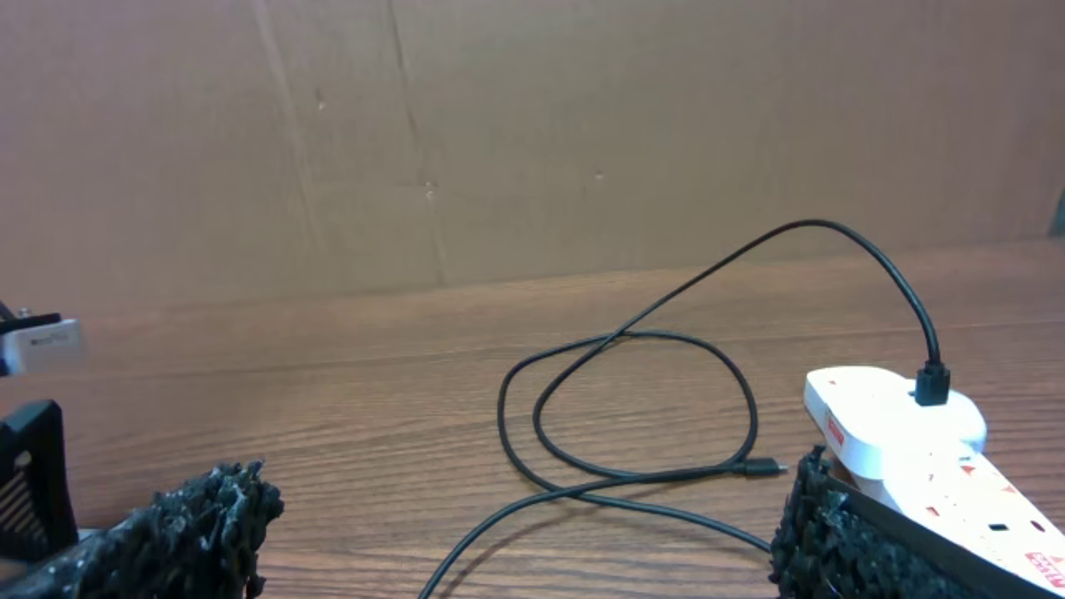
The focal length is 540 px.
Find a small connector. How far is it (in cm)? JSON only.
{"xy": [934, 375], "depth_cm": 27.3}
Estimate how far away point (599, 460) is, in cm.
35.8
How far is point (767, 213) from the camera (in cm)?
59.0
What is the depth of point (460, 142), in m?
0.587
